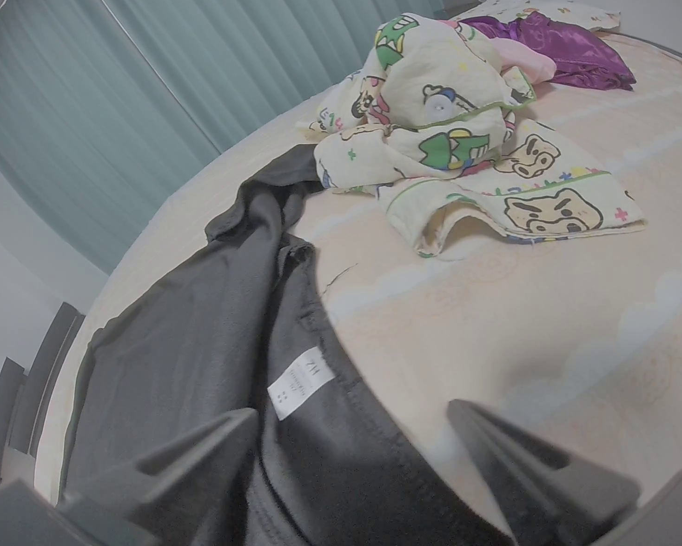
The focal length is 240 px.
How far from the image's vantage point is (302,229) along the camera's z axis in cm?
19.1

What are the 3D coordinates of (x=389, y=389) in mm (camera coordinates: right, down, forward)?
(19, 46, 87)

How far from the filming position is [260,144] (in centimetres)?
58.5

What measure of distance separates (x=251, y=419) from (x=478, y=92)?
200mm

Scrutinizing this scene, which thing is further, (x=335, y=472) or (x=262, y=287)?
(x=262, y=287)

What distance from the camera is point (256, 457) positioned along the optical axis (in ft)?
0.28

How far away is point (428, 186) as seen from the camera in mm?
122

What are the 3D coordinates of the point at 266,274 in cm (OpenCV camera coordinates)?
(-4.9, 0.1, 15.3)

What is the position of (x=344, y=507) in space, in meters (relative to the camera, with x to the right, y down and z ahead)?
(0.001, 0.078, 0.059)

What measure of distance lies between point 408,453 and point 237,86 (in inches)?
64.31

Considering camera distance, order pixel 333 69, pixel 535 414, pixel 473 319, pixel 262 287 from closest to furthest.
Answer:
pixel 535 414, pixel 473 319, pixel 262 287, pixel 333 69

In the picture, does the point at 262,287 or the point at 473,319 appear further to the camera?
the point at 262,287

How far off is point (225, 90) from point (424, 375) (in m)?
1.63

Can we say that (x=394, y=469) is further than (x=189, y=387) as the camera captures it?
No

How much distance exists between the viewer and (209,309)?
0.577 feet

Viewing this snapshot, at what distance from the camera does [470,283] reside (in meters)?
0.10

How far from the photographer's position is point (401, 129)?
139 mm

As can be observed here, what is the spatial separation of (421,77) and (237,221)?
176 mm

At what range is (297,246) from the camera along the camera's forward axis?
160mm

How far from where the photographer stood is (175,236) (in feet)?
1.34

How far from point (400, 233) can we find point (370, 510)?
5.01 inches

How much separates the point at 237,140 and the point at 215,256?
1441mm

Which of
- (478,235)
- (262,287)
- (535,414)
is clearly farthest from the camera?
(262,287)
